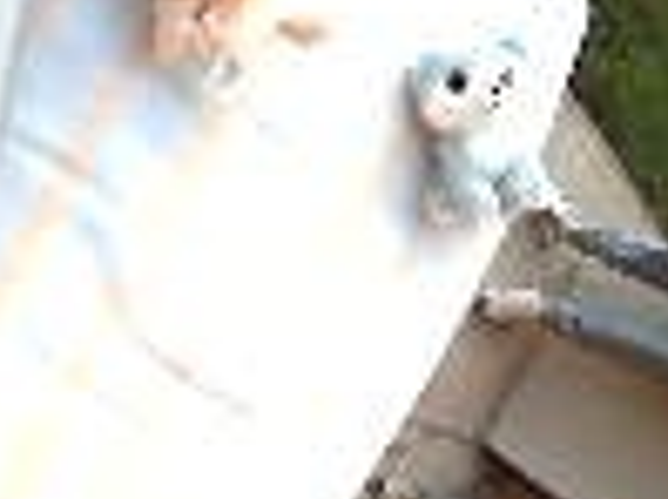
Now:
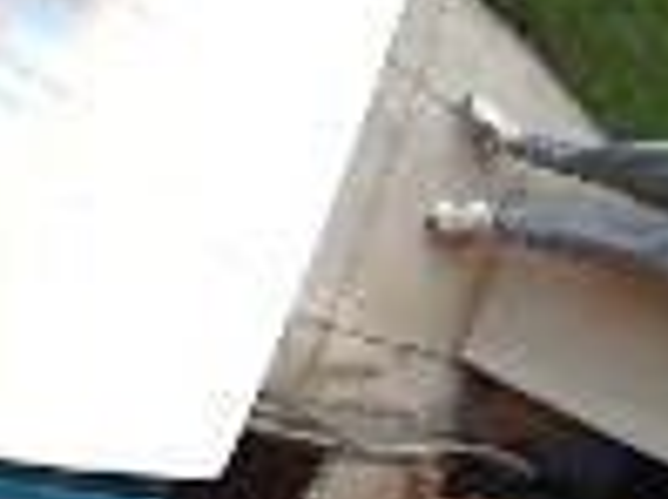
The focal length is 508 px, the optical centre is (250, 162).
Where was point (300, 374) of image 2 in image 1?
hidden
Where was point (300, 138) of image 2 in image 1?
[422, 286]
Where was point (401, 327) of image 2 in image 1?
[431, 405]
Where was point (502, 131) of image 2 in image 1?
[565, 219]
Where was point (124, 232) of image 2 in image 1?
[213, 393]
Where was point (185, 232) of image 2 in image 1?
[281, 392]
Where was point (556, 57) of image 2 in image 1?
[623, 142]
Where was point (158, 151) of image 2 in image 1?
[267, 302]
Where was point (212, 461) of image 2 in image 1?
out of view
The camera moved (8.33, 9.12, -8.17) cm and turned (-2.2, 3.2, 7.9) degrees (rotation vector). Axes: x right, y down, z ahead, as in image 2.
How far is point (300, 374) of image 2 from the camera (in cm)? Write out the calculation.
In image 1: hidden, so can't triangulate
Depth ≈ 143.1 cm
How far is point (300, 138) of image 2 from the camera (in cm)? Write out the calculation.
In image 1: (422, 286)
Lens distortion: too large to triangulate
Depth ≈ 49.6 cm
